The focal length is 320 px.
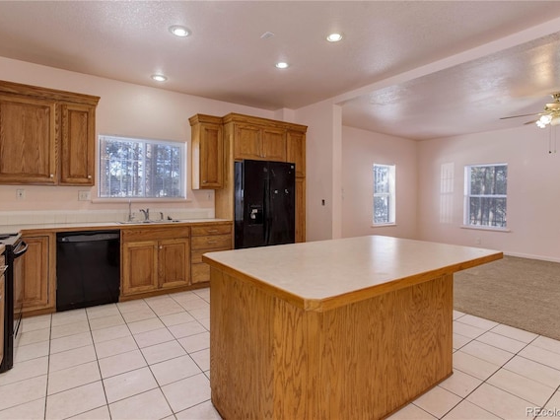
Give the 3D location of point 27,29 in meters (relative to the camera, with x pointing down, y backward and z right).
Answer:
(-1.59, -2.79, -2.23)

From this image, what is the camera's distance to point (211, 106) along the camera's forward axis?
4797 millimetres

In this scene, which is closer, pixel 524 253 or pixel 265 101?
pixel 265 101

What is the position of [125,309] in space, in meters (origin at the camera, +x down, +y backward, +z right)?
(1.06, -3.42, -1.66)

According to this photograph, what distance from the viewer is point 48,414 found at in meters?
1.76

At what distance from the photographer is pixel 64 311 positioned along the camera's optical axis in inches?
130

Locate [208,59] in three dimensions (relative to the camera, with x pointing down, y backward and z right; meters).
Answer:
(-1.60, -3.42, -0.77)

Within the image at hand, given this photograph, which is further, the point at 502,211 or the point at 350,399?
the point at 502,211

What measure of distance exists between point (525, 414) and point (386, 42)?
301 cm

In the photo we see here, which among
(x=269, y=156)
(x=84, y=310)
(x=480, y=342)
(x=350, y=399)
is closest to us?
(x=350, y=399)

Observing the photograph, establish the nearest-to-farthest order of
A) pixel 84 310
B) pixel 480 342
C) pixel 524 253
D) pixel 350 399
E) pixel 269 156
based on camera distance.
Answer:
1. pixel 350 399
2. pixel 480 342
3. pixel 84 310
4. pixel 269 156
5. pixel 524 253

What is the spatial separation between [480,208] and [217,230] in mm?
5888

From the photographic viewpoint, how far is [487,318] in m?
3.27

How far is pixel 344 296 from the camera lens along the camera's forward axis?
1162mm

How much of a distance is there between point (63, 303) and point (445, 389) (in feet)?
11.5

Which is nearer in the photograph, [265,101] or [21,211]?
[21,211]

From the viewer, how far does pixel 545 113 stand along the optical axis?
423 cm

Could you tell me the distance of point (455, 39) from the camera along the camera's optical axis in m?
3.00

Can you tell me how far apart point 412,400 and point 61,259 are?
3329 mm

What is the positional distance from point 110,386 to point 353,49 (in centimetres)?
345

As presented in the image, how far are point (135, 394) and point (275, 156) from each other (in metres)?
3.49

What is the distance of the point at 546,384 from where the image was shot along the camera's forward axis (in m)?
2.14

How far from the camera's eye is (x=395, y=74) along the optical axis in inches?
152
